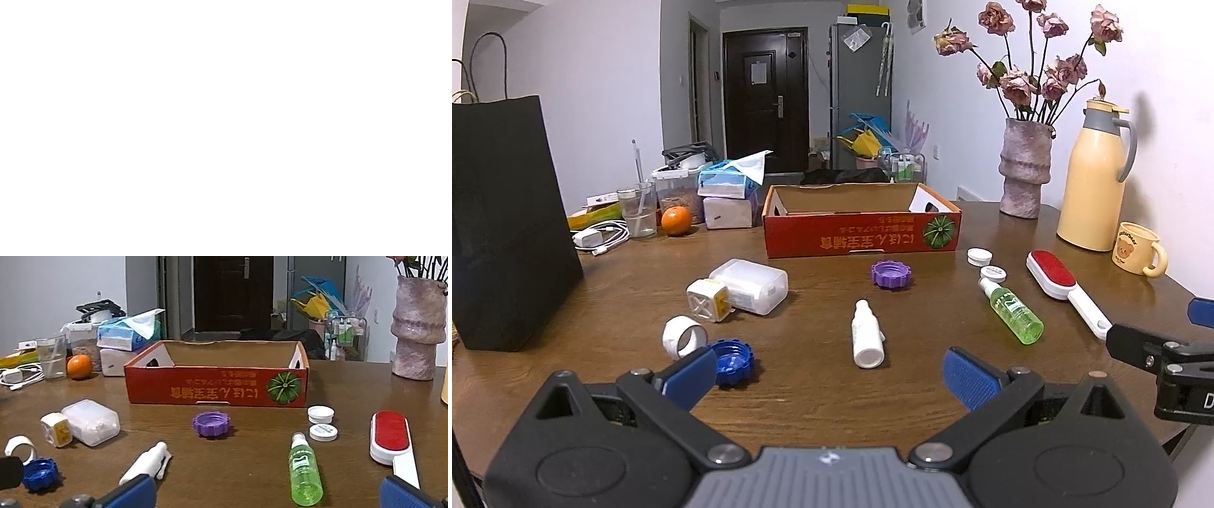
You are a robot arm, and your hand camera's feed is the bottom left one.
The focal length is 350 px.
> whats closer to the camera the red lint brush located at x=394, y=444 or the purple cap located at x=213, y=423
red lint brush
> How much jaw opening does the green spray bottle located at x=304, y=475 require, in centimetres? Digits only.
3.3
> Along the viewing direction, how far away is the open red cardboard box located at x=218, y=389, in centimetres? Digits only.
59.0
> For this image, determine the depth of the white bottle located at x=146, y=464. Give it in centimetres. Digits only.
37.5
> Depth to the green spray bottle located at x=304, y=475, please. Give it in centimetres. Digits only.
35.6
